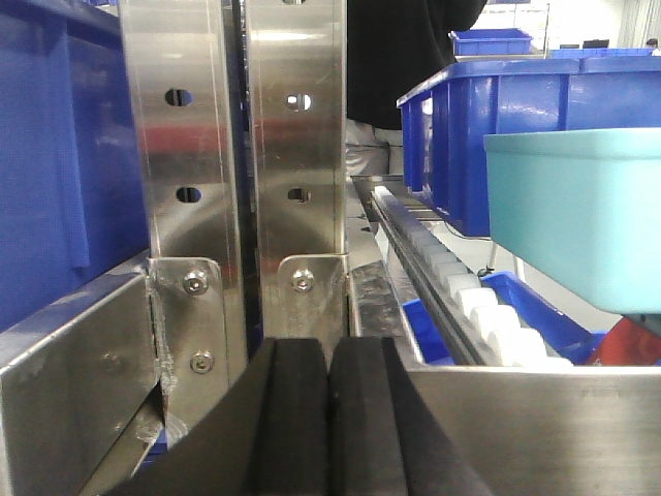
**Question:** Is the spot at pixel (x=572, y=159) less than 20 inches out from the lens? Write 1 for yes and 0 for no.
**Answer:** 1

**Question:** Is the spot at pixel (x=185, y=331) less than 20 inches out from the lens? Write 1 for yes and 0 for no.
**Answer:** 1

**Question:** Is the spot at pixel (x=431, y=394) less than 3 inches out from the lens? Write 1 for yes and 0 for no.
**Answer:** 0

**Question:** Is the spot at pixel (x=344, y=409) less than 4.7 inches out from the lens? Write 1 for yes and 0 for no.
**Answer:** 1

**Question:** Is the spot at pixel (x=190, y=337) less than 6.2 inches out from the lens? Write 1 for yes and 0 for no.
**Answer:** 0

**Question:** Is the spot at pixel (x=507, y=460) less than 3.4 inches out from the lens? Write 1 for yes and 0 for no.
**Answer:** 0

**Question:** Find the distance between the spot at pixel (x=19, y=324) and the camera. Use inches. Roughly is fine. Leave out the unit.
**Answer:** 9

**Question:** Work out how far the spot at pixel (x=344, y=409) is from the spot at pixel (x=507, y=460). Use inches. Roughly is fine. Leave out the unit.
**Answer:** 5

